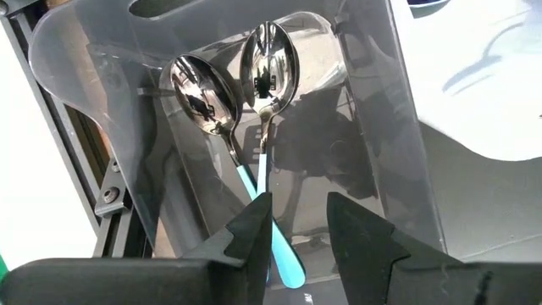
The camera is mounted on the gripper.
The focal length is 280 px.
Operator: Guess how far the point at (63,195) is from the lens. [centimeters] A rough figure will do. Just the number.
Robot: 21
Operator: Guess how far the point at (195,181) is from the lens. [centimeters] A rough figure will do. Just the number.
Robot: 20
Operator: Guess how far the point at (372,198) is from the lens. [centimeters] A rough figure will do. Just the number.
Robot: 19
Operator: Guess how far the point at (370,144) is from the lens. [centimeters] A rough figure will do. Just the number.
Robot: 18
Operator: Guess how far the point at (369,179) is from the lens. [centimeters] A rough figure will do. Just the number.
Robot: 19
